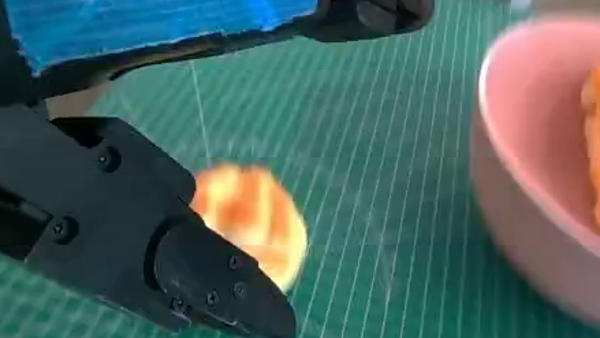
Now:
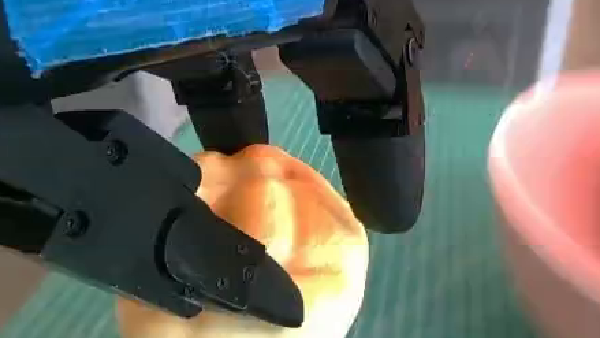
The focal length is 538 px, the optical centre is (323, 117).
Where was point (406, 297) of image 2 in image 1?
[383, 175]
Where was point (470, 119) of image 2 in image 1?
[457, 24]
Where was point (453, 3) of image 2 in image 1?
out of view
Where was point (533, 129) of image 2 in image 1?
[512, 56]
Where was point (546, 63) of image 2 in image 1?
out of view
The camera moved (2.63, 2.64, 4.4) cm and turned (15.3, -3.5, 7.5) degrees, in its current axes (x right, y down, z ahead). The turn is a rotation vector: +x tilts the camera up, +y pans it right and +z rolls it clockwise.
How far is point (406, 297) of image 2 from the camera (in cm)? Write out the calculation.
In image 1: (383, 175)
Lens distortion: small
Corrected for the turn = (383, 175) rotated by (-15.3, 3.5, -7.5) degrees = (439, 318)
Disparity in x = 439 - 406 = 33 px
Pixels from centre = 439 - 323 = 116 px
Depth = (focal length × move right - pixels from centre × move ahead) / disparity = (538 × 2.63 - 116 × 4.4) / 33 = (1414.94 - 510.4) / 33 = 904.54 / 33 = 27.4 cm
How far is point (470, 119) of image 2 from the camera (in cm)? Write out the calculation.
In image 1: (457, 24)
Lens distortion: small
Corrected for the turn = (457, 24) rotated by (-15.3, 3.5, -7.5) degrees = (486, 149)
Disparity in y = 149 - 119 = 30 px
Pixels from centre = 149 - 117 = 32 px
Depth = (focal length × move down - pixels from centre × move ahead) / disparity = (538 × 2.64 - 32 × 4.4) / 30 = (1420.32 - 140.8) / 30 = 1279.52 / 30 = 42.7 cm
